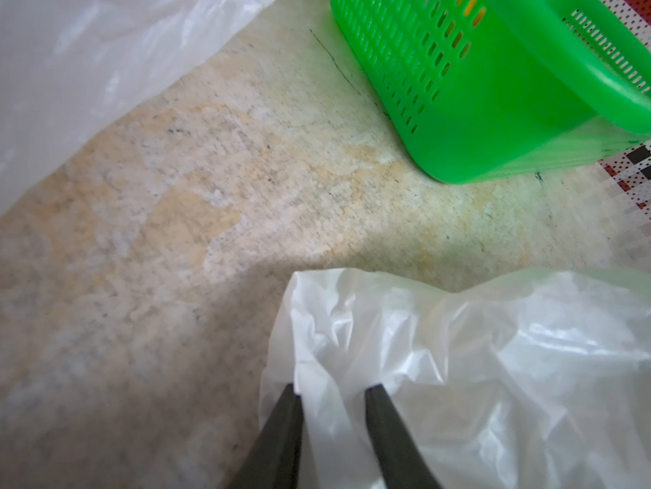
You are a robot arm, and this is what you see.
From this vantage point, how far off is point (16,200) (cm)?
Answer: 9.1 centimeters.
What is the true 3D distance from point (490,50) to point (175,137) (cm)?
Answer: 14.6 centimeters.
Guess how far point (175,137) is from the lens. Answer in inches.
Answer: 4.8 inches.
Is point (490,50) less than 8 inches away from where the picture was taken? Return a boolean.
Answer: True
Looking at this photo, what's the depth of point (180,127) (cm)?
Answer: 12.6 centimeters.
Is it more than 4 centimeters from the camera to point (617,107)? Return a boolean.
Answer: True
